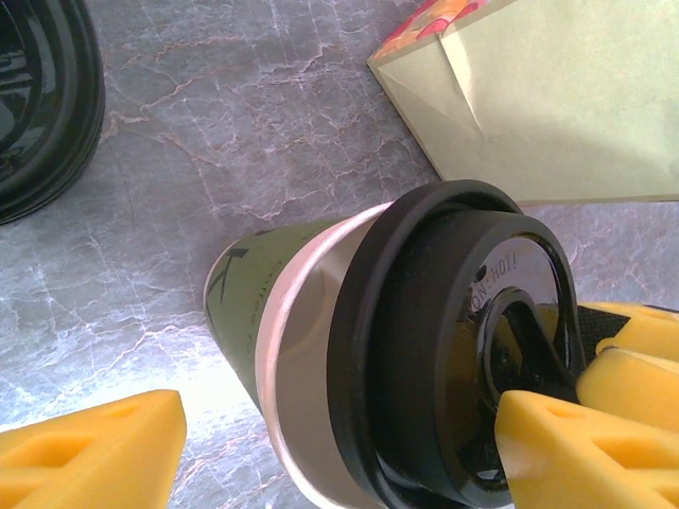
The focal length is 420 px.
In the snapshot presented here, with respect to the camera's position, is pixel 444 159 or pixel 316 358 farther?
pixel 444 159

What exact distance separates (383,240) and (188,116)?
0.417ft

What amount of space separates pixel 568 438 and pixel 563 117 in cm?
14.1

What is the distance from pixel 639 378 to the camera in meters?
0.089

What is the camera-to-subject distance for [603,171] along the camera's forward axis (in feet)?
0.552

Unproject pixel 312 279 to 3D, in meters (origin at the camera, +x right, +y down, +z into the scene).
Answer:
(-0.005, 0.006, 0.103)

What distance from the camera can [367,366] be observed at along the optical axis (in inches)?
3.63

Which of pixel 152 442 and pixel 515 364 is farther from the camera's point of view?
pixel 515 364

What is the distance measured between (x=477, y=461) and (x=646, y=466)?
38mm

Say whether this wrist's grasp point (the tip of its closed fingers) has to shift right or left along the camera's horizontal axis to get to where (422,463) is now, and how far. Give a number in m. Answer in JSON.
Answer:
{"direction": "right", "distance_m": 0.018}

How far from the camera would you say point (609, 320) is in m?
0.132

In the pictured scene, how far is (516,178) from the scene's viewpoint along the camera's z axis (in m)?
0.205

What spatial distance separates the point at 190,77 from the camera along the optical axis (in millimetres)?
180

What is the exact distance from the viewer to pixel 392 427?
0.091 meters

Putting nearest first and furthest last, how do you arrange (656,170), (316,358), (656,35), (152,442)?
(152,442) → (316,358) → (656,35) → (656,170)

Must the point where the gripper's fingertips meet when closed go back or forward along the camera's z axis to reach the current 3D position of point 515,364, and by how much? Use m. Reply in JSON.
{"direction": "forward", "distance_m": 0.022}

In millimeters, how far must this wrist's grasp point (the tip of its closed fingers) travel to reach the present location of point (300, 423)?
12

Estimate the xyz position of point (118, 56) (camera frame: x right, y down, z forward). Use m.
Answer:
(-0.086, -0.079, 0.165)

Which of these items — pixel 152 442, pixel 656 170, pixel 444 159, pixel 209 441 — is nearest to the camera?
pixel 152 442

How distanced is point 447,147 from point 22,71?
18.9cm

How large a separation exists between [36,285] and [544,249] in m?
0.178

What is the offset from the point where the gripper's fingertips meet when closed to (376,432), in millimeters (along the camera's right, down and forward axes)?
(8, 5, 0)

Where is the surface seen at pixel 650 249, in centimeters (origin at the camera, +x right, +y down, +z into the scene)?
(32.8, -0.6, 42.9)

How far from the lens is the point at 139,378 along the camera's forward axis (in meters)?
0.180

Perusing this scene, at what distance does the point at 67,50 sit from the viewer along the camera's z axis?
105 mm

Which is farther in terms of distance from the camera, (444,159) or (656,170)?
(444,159)

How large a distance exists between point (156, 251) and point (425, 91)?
0.489 feet
